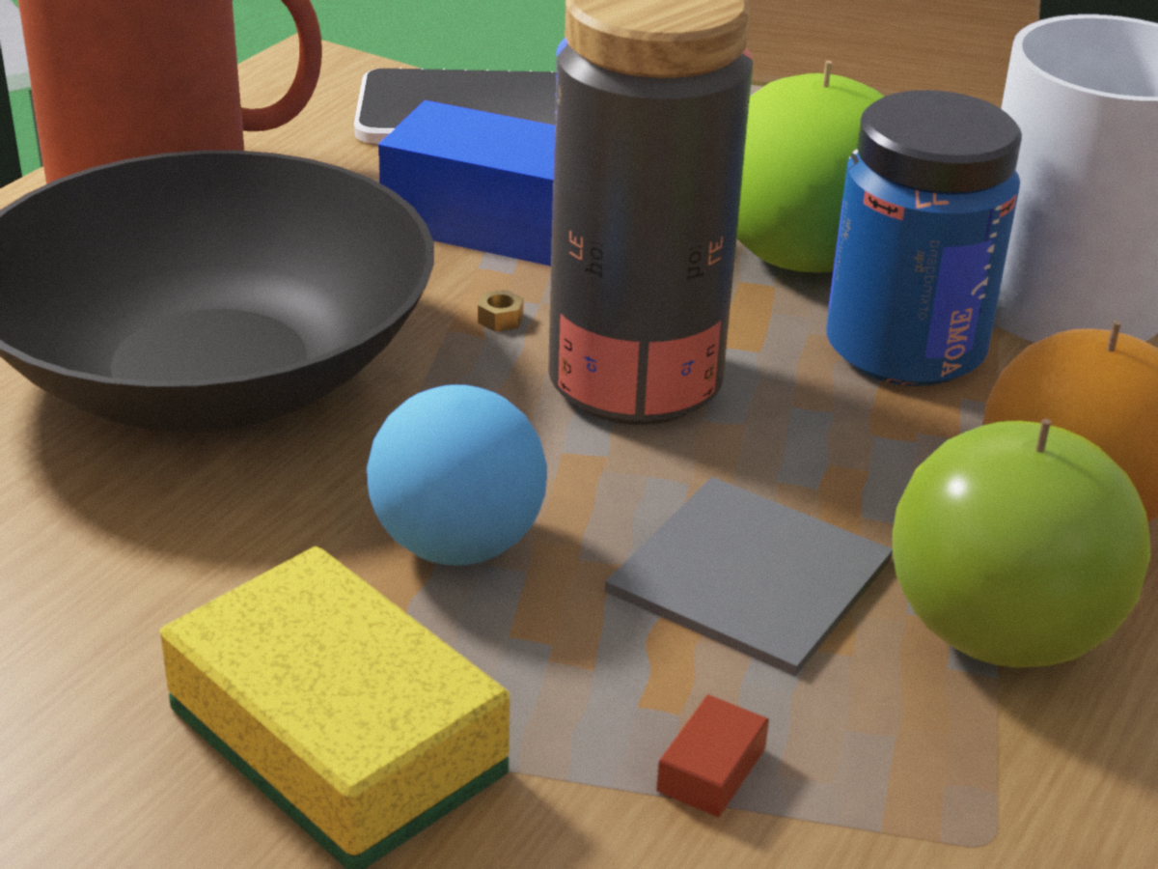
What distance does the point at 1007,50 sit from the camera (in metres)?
2.12

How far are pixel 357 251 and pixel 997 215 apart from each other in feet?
0.78

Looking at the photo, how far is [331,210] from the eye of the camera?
0.70m

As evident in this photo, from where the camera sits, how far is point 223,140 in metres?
0.75

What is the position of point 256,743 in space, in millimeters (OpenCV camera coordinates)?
(-87, 83, 483)

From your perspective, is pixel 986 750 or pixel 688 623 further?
pixel 688 623

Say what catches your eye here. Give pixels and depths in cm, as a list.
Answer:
- nut (500,310): 68.9 cm
- ball (456,475): 54.0 cm

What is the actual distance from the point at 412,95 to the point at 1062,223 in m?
0.32

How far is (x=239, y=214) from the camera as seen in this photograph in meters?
0.71

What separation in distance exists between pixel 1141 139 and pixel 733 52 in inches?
6.62

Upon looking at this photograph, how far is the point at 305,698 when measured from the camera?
480 millimetres

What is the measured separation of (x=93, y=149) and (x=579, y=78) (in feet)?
0.82

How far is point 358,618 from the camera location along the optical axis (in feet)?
1.66

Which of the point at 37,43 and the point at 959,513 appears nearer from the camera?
the point at 959,513

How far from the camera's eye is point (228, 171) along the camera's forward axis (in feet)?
2.31

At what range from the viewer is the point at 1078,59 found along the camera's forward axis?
0.70 meters

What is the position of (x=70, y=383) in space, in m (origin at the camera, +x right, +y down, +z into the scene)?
(-0.163, -0.016, 0.578)

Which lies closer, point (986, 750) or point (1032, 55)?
point (986, 750)
